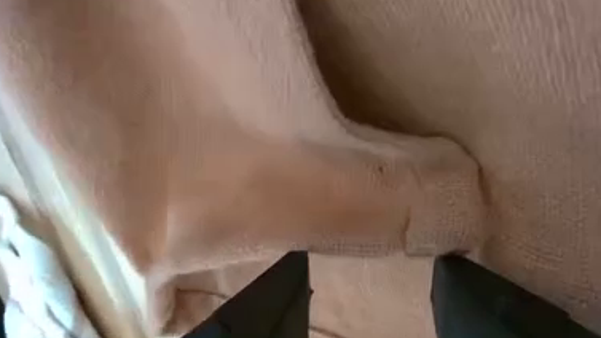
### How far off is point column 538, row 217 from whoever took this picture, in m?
The z-distance from the camera to point column 538, row 217 is 0.094 metres.

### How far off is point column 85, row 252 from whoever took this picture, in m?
The z-distance from the camera to point column 85, row 252 is 0.261 metres.

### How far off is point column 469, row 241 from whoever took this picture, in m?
The z-distance from the camera to point column 469, row 241 is 0.104 metres.

